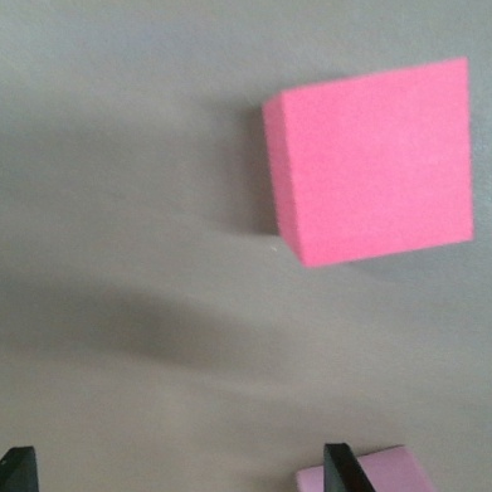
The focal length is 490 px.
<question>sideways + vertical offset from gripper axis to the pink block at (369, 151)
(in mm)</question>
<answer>Right 62 millimeters and up 100 millimeters.</answer>
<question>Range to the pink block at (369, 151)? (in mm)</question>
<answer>160 millimeters.</answer>
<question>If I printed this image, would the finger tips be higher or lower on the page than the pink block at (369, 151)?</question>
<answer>Lower.</answer>
